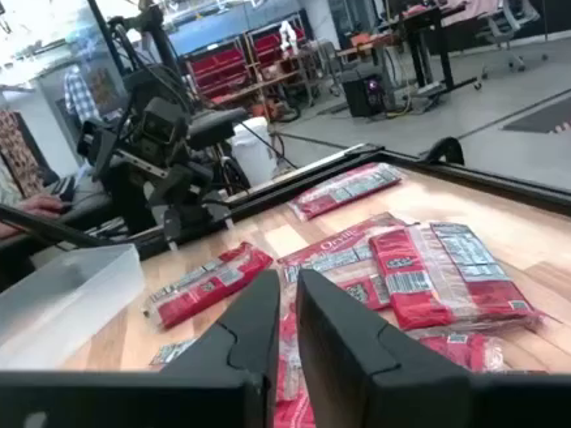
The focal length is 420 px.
If the robot picked up the barcode packet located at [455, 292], it would carry it to the red bag located at [226, 274] by moving it to the left in the frame.
Compared with the red bag located at [226, 274], the barcode packet is, in distance from the camera, closer.
